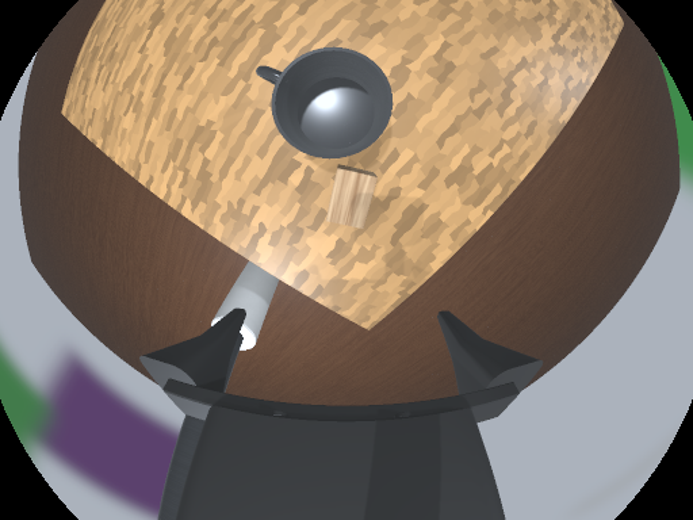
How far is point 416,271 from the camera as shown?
325 mm

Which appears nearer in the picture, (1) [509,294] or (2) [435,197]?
(2) [435,197]

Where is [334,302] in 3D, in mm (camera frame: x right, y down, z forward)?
(-18, 66, 353)

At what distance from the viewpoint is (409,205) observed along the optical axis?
276 millimetres

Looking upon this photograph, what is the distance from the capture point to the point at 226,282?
1.495 metres

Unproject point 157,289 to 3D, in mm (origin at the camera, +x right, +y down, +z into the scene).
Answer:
(-1644, 253, 1545)

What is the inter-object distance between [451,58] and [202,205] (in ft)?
1.208

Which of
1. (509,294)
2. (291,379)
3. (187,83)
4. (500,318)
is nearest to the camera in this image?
(187,83)

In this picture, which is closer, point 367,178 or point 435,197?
point 367,178

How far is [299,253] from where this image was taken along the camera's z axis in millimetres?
310

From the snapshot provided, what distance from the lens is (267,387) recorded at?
7.374 ft

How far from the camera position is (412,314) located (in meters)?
1.650

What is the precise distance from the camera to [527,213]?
4.036 ft

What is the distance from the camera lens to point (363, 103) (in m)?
0.211

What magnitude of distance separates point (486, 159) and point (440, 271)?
1.312 meters

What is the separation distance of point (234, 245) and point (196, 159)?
133 mm

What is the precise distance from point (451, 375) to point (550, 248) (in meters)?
1.656
